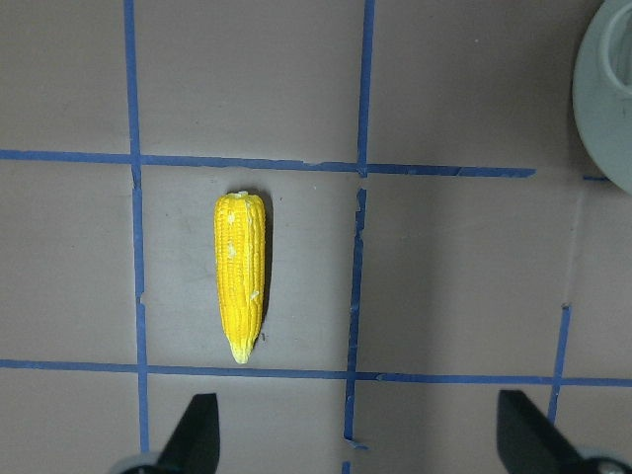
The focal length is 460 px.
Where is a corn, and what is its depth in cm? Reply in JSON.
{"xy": [240, 212], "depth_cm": 44.3}
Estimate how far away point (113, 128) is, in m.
0.470
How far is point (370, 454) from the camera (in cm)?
54.7
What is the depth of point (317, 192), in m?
0.486
